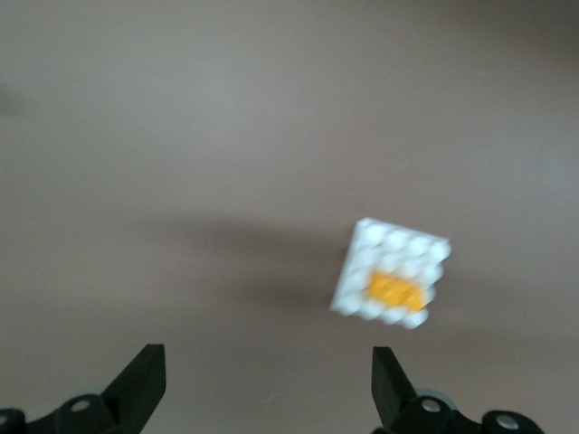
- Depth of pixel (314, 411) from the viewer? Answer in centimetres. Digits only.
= 51.3
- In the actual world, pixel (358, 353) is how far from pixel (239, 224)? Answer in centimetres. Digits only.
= 25.6
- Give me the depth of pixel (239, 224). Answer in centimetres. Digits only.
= 44.7
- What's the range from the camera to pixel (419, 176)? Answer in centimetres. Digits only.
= 46.9
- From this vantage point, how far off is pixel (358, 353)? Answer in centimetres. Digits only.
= 50.5
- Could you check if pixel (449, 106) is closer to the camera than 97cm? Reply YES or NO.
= YES.
